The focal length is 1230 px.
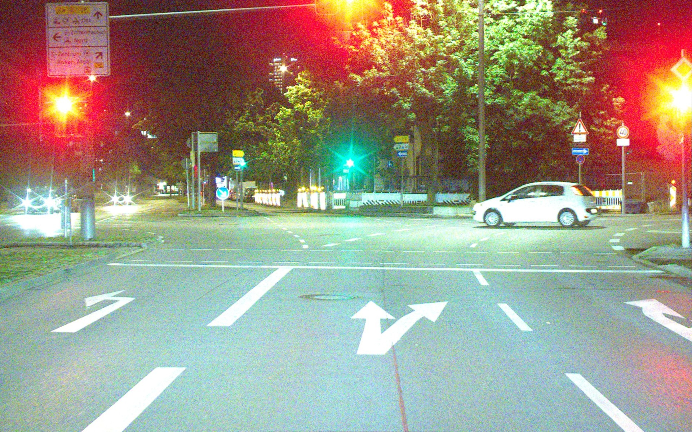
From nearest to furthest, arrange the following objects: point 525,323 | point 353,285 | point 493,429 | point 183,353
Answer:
point 493,429 → point 183,353 → point 525,323 → point 353,285

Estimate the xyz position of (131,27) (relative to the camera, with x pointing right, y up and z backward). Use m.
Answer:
(-5.12, 4.41, -29.72)

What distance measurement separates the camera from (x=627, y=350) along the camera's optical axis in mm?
11889

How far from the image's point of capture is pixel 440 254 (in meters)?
27.3

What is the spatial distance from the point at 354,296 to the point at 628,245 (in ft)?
49.0

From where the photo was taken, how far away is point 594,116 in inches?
2421

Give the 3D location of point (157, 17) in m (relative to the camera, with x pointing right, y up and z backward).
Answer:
(-4.44, 4.61, -29.47)

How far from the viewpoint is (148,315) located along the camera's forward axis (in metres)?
14.4

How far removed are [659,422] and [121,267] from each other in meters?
15.7

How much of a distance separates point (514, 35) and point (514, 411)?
52.6m

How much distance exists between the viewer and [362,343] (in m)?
12.2

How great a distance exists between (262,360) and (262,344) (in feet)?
3.59

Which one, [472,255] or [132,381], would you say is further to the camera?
[472,255]

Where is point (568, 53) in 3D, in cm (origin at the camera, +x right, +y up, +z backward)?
(1133, 790, -6217)

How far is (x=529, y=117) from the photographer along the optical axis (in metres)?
62.6

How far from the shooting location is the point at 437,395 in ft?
30.5

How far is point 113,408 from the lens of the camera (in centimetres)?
855

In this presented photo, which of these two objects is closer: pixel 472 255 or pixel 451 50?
pixel 472 255

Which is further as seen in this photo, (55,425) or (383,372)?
(383,372)

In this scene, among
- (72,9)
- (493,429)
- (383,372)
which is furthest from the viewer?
(72,9)

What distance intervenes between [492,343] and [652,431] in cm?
429

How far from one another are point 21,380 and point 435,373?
11.0ft

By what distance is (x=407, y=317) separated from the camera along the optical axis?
1461cm
